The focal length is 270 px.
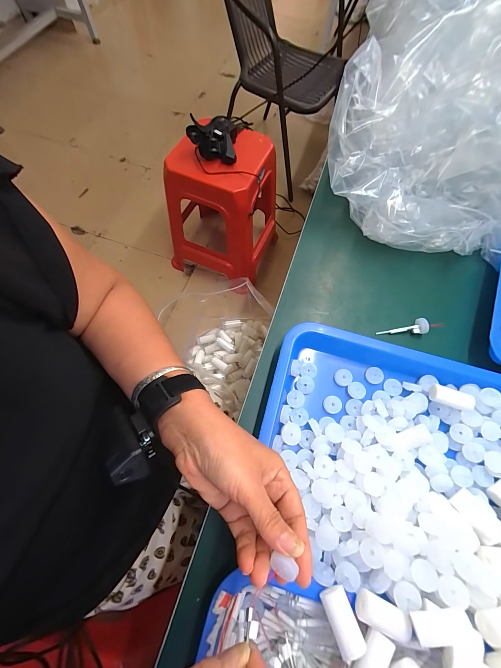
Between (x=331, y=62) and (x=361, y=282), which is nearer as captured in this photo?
(x=361, y=282)

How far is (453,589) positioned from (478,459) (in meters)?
0.134

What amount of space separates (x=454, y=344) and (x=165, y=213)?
1420 millimetres

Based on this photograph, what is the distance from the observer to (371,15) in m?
0.602

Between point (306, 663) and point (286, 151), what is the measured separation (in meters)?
1.619

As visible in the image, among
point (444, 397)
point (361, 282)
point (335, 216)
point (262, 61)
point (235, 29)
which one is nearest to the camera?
point (444, 397)

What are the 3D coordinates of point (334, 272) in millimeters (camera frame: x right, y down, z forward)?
(124, -91, 407)

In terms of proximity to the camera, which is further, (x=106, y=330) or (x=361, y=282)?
(x=361, y=282)

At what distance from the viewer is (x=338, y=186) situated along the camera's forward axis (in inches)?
15.23

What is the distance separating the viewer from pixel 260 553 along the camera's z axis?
0.211 meters

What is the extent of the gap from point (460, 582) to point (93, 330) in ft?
1.322

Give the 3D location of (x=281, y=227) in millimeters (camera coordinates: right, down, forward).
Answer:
(151, -526, 1350)

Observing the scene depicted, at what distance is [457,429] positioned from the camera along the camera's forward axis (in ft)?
1.030

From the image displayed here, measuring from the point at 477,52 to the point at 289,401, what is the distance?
1.646 ft

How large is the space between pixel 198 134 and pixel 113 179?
1013 mm

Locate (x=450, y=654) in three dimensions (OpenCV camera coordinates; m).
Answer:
(0.150, 0.241, 0.206)

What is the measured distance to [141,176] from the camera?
4.916 feet

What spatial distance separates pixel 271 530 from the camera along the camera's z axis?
7.94 inches

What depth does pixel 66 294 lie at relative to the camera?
251 mm

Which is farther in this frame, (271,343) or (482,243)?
(482,243)

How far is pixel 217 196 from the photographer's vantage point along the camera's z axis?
865 mm

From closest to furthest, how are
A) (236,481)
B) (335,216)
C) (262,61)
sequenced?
(236,481), (335,216), (262,61)

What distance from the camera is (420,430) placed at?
0.990 ft
